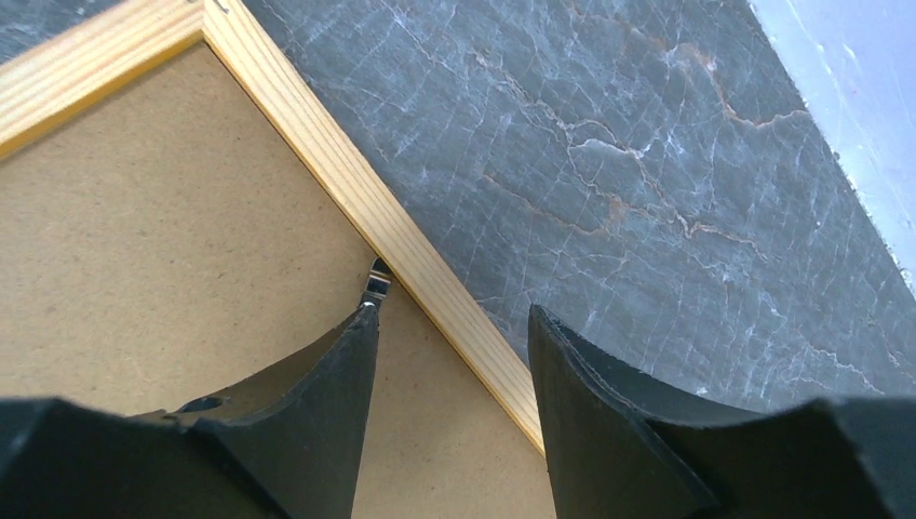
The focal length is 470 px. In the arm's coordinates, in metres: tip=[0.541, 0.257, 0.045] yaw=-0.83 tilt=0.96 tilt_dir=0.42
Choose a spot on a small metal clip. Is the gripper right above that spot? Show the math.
Small metal clip: pixel (379, 273)
Spot straight below the gripper: (435, 310)
Offset right in the picture: about -0.018 m
Offset up in the picture: about 0.013 m
Picture right, in the arm's axes = (cos(yaw), sin(yaw)) = (cos(-0.83), sin(-0.83)) = (0.675, -0.738)
Picture up, in the arm's axes = (-sin(yaw), cos(yaw)) = (0.738, 0.675)
Move = offset right * picture right + offset up * picture up = -0.018 * (0.675, -0.738) + 0.013 * (0.738, 0.675) = (-0.003, 0.022) m
Target = tip + move = (0.541, 0.257) + (-0.003, 0.022) = (0.538, 0.279) m
Length of the move = sqrt((-0.003)^2 + 0.022^2) = 0.022 m
Lined up (within 0.02 m)? 0.022 >= 0.02, so no
